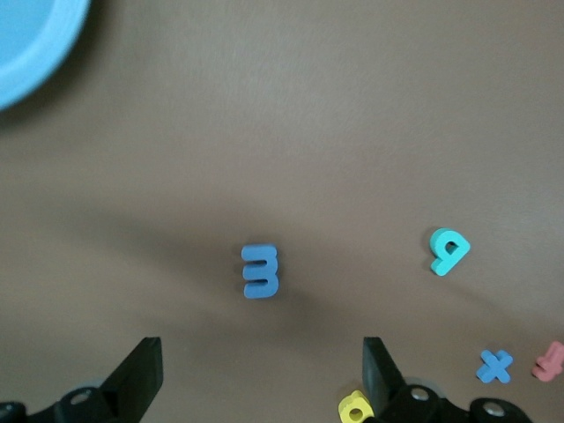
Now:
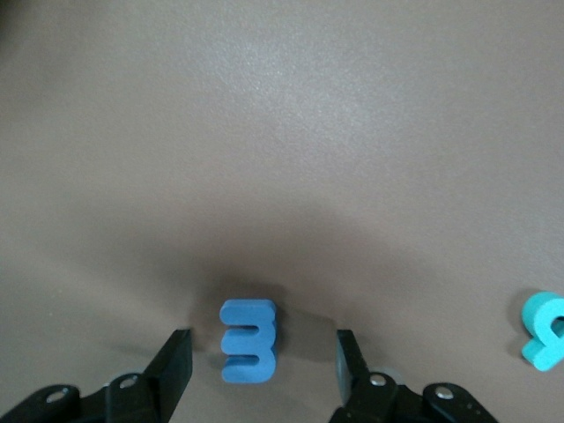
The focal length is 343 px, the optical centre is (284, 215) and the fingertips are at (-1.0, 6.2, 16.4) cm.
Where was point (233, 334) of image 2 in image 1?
[250, 267]
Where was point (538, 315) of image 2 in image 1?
[437, 243]
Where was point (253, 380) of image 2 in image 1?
[265, 295]
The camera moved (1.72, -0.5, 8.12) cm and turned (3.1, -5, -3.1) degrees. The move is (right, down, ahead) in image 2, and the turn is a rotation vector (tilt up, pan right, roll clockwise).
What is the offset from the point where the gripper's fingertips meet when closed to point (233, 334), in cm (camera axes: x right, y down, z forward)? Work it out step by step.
In image 1: (250, 267)
Lens distortion: small
With the camera's turn undone = (250, 267) rotated by (-3.1, 5, 3.1) degrees = (277, 285)
Shift in y = 285 - 334 = -49 px
Pixels from centre = 285 - 215 = 70 px
Depth = (focal length × move down - pixels from centre × move ahead) / shift = (343 × (-0.5) - 70 × 8.12) / (-49) = (-171.5 - 568.4) / (-49) = -739.9 / (-49) = 15.1 cm
Right of the camera = (x - centre x) × depth / focal length = (233 - 284) × 15.1 / 343 = -2.2 cm
Down from the camera = (y - centre y) × depth / focal length = (334 - 215) × 15.1 / 343 = 5.2 cm
Offset = (right, down, depth) - fingertips = (-2.2, 5.2, 15.1) - (-1.0, 6.2, 16.4) = (-1.2, -1.0, -1.3) cm
Between the fingers? maybe
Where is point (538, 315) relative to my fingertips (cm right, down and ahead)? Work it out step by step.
In image 1: (437, 243)
Lens distortion: small
With the camera's turn undone = (437, 243) rotated by (-3.1, 5, 3.1) degrees = (473, 273)
Shift in x = 473 - 538 = -65 px
Pixels from centre = 473 - 284 = 189 px
Depth = (focal length × move right - pixels from centre × move ahead) / shift = (343 × 1.72 - 189 × 8.12) / (-65) = (589.96 - 1534.68) / (-65) = -944.72 / (-65) = 14.5 cm
Right of the camera = (x - centre x) × depth / focal length = (538 - 284) × 14.5 / 343 = 10.7 cm
Down from the camera = (y - centre y) × depth / focal length = (315 - 215) × 14.5 / 343 = 4.2 cm
Offset = (right, down, depth) - fingertips = (10.7, 4.2, 14.5) - (-1.0, 6.2, 16.4) = (11.7, -2.0, -1.9) cm
Between the fingers? no
